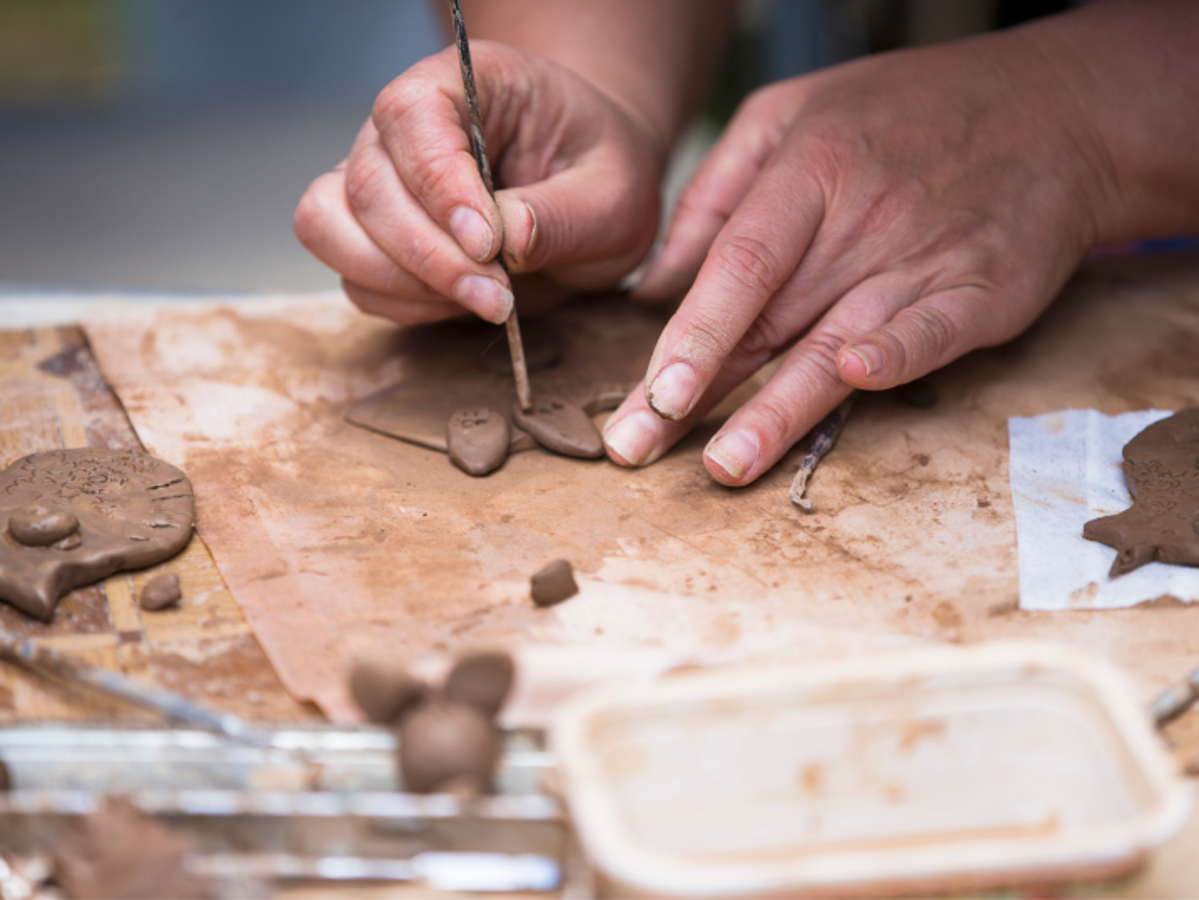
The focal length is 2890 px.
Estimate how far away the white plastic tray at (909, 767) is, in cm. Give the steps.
Opposite edges: (567, 808), (1171, 755)
True size parallel to the image plane ~ 12.1 cm
Size in pixels = sqrt((1171 - 567)**2 + (808 - 755)**2) = 606 px
Depth = focal length * true size / size in pixels = 2890 * 12.1 / 606 = 57.7 cm
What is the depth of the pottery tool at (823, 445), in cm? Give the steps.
Opposite edges: (854, 390), (805, 511)
True size parallel to the image plane ~ 3.2 cm
Size in pixels = sqrt((854 - 805)**2 + (511 - 390)**2) = 131 px
Depth = focal length * true size / size in pixels = 2890 * 3.2 / 131 = 70.6 cm
